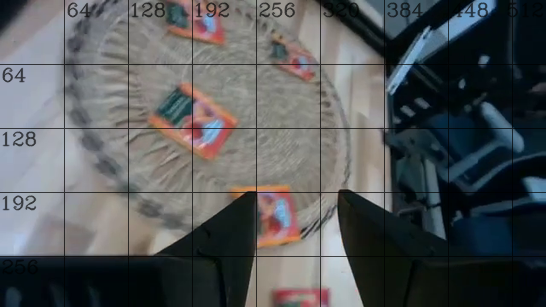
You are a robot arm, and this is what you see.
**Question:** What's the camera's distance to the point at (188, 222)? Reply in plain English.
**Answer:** Measured from the camera, the point at (188, 222) is 10.3 in away.

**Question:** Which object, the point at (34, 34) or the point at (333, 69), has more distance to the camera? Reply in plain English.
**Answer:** Of the point at (34, 34) and the point at (333, 69), the more remote from the camera is the point at (333, 69).

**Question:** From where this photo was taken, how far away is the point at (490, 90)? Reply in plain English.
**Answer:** As far as I can tell, the point at (490, 90) is 28.0 in from the camera.

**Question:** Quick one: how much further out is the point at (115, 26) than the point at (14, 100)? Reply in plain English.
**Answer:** Relative to the camera, the point at (115, 26) is deeper than the point at (14, 100) by 2.9 in.

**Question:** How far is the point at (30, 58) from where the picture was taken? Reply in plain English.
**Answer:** Measured from the camera, the point at (30, 58) is 9.6 in away.

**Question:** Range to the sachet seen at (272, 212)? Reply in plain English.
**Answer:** The sachet seen at (272, 212) appears at a camera distance of 12.1 in.

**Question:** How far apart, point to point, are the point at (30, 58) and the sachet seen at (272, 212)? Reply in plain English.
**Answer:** The distance from the point at (30, 58) to the sachet seen at (272, 212) is 10.6 in.

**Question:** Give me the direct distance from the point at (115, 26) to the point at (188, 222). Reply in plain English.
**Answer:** As the crow flies, the point at (115, 26) to the point at (188, 222) is 8.9 in.

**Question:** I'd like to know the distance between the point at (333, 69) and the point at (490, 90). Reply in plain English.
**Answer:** The distance of the point at (333, 69) from the point at (490, 90) is about 19.2 in.

